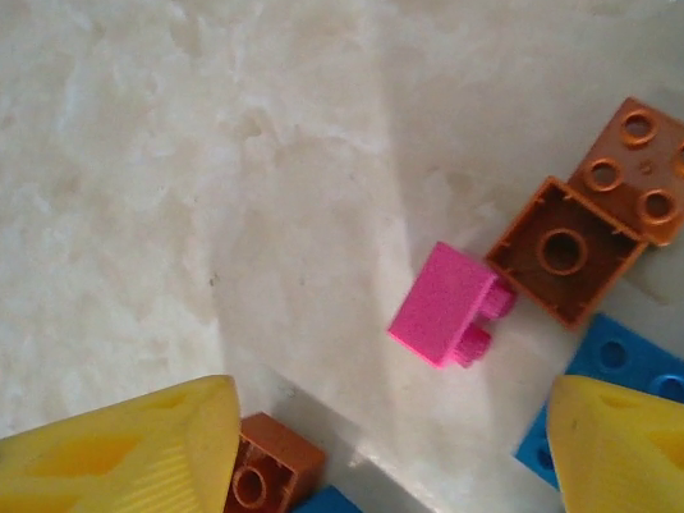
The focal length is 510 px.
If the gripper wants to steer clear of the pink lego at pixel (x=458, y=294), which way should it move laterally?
left
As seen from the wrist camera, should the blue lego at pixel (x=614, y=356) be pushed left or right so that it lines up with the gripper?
left
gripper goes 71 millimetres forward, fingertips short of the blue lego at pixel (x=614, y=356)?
no
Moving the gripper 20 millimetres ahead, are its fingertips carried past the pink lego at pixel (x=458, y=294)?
no
